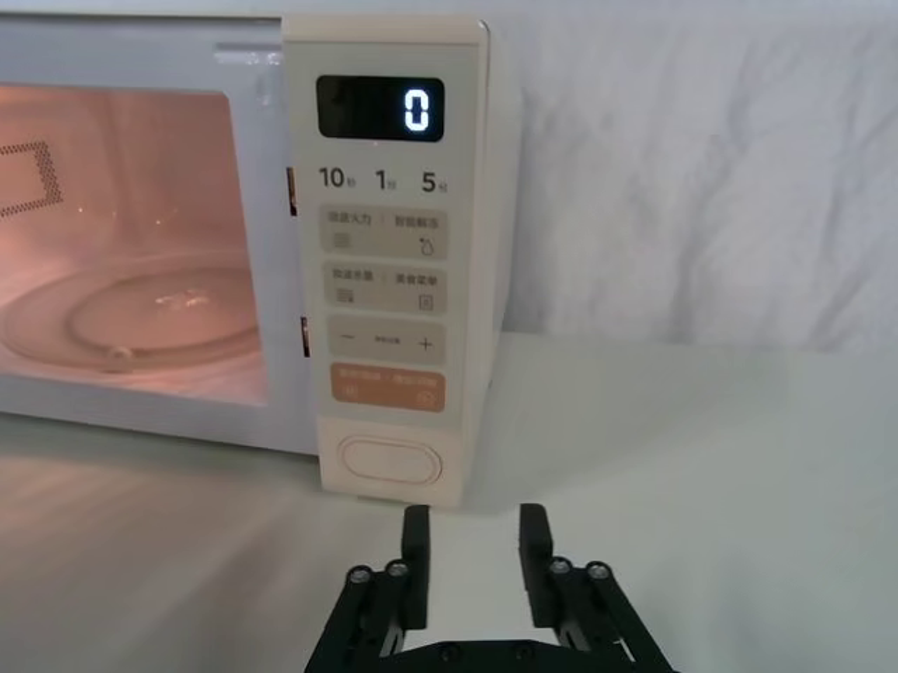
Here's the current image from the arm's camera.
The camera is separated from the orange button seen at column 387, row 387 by 28 cm.
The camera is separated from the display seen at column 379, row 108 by 22 cm.
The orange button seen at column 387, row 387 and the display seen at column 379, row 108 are 13 cm apart.
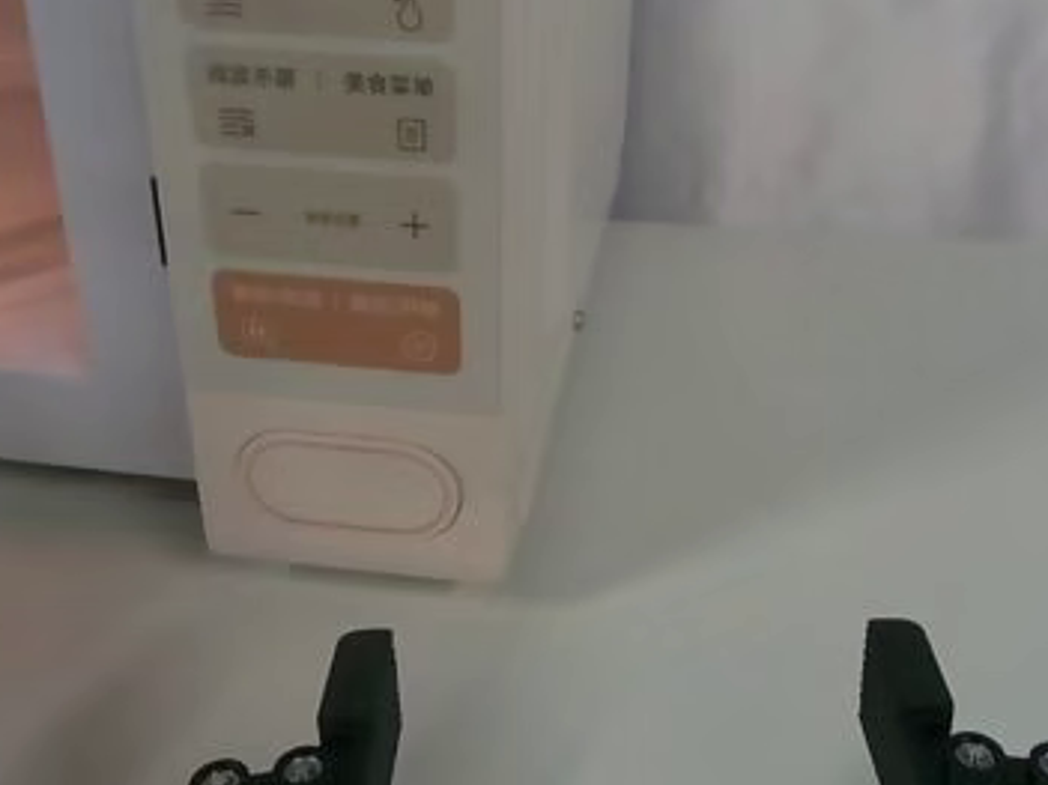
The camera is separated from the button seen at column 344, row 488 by 29 cm.
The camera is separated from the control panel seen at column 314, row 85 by 25 cm.
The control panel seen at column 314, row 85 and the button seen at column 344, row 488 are 10 cm apart.
